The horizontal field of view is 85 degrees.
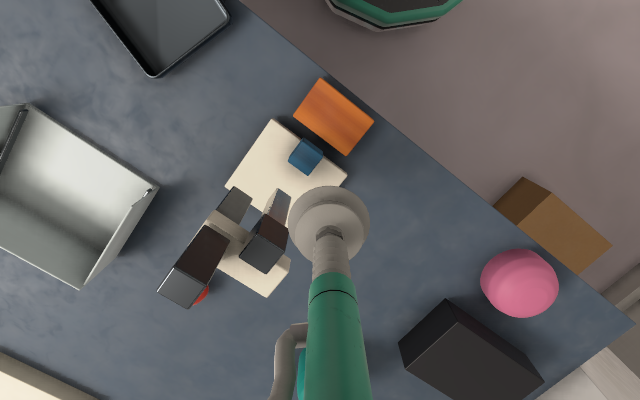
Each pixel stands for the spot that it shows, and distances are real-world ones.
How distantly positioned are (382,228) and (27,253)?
493 mm

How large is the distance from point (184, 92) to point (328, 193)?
36.9 centimetres

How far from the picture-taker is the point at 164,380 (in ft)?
2.132

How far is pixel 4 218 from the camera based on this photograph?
19.03 inches

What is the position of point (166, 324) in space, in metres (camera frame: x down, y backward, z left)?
(0.216, -0.604, 0.266)

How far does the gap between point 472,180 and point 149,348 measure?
1.157 m

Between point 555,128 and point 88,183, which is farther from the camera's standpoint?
point 555,128

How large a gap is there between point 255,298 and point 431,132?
921 millimetres

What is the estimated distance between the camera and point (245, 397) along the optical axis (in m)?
0.664

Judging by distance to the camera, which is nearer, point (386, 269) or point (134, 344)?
point (386, 269)

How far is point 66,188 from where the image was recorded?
0.508 meters

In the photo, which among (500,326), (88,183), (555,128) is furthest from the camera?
(555,128)

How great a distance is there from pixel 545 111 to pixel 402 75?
0.520 meters

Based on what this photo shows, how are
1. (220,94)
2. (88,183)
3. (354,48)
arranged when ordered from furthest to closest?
(354,48), (88,183), (220,94)

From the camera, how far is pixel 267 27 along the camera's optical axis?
0.438 meters

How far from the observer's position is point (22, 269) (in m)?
0.566

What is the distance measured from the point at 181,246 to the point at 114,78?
256mm

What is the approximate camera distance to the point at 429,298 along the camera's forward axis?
581 millimetres

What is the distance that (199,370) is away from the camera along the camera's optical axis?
2.102 ft

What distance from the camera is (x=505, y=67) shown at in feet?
3.808

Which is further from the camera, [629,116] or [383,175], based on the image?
[629,116]

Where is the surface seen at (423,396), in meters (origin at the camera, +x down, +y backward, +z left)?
(0.372, -0.660, -0.196)

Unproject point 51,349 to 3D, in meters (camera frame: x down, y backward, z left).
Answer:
(0.268, -0.625, 0.482)
